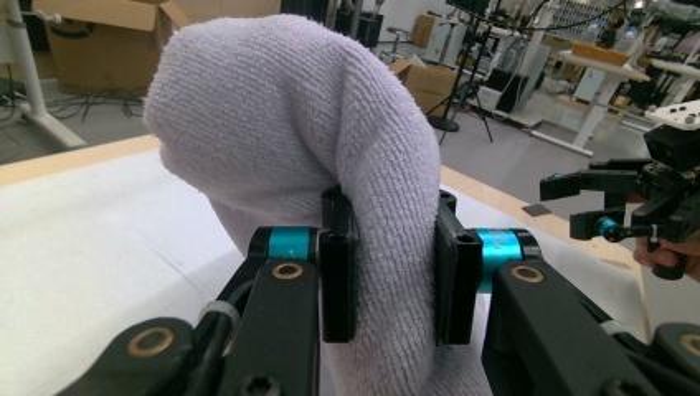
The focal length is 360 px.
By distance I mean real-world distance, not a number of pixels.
The vector from the spot at pixel (633,113) to the spot at pixel (583,83) has a length of 0.71 m.
Looking through the camera, the spot at pixel (30,278) is about 0.24 m away.
The photo places the spot at pixel (633,113) at a depth of 4.28 m.
The distance from the camera to the spot at pixel (583,83) is 4.25 m.
For the spot at pixel (507,188) versus the spot at pixel (231,205), closer to the camera is the spot at pixel (231,205).
